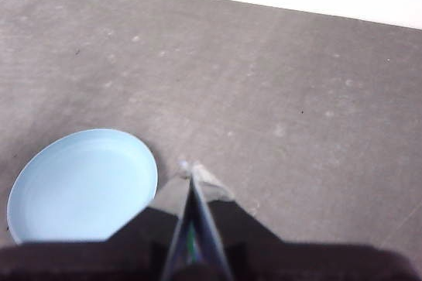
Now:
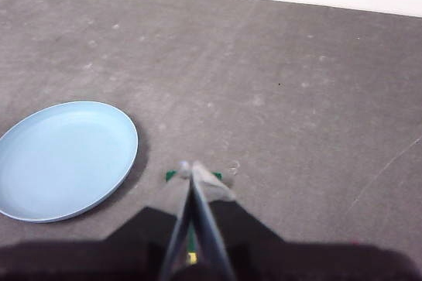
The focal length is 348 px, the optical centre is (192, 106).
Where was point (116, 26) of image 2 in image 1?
[136, 38]
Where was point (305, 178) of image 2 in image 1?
[326, 224]
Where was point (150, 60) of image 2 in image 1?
[170, 80]
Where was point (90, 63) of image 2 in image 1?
[110, 81]
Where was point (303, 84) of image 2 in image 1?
[327, 113]
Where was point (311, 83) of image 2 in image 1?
[336, 113]
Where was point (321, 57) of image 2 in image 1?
[348, 81]
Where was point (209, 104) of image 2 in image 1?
[229, 134]
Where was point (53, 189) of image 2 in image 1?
[75, 224]
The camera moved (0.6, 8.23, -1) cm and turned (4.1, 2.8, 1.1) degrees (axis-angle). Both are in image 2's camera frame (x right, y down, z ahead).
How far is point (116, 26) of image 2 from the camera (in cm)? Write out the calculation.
Same point in image 1: (136, 38)
Lens distortion: small
With the camera's turn undone = (136, 38) rotated by (-4.1, -2.8, -1.1) degrees = (118, 64)
Shift in y = 64 - 26 = 38 px
Pixels from centre = 64 - 106 = -42 px
Depth = (focal length × move down - pixels from centre × move ahead) / shift = (348 × 8.23 - (-42) × (-1)) / 38 = (2864.04 - 42) / 38 = 2822.04 / 38 = 74.3 cm
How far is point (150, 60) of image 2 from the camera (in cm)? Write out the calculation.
Same point in image 1: (170, 80)
Lens distortion: small
With the camera's turn undone = (170, 80) rotated by (-4.1, -2.8, -1.1) degrees = (153, 105)
Shift in y = 105 - 60 = 45 px
Pixels from centre = 105 - 106 = -1 px
Depth = (focal length × move down - pixels from centre × move ahead) / shift = (348 × 8.23 - (-1) × (-1)) / 45 = (2864.04 - 1) / 45 = 2863.04 / 45 = 63.6 cm
